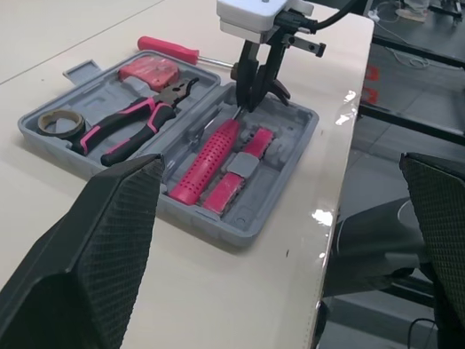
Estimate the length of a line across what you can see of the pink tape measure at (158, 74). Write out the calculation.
Actual span ~ 6.1 cm
Endpoints: (127, 64), (177, 80)
Span in the image = sqrt((177 - 127)**2 + (80 - 64)**2) = 52 px
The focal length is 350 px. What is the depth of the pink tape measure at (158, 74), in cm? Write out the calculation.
Depth = focal length * actual span / span in the image = 350 * 6.1 / 52 = 41.1 cm
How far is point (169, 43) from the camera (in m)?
0.47
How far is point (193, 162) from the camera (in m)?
0.30
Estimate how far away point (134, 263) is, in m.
0.08
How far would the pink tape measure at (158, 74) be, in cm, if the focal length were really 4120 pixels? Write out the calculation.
Depth = focal length * actual span / span in the image = 4120 * 6.1 / 52 = 483.3 cm
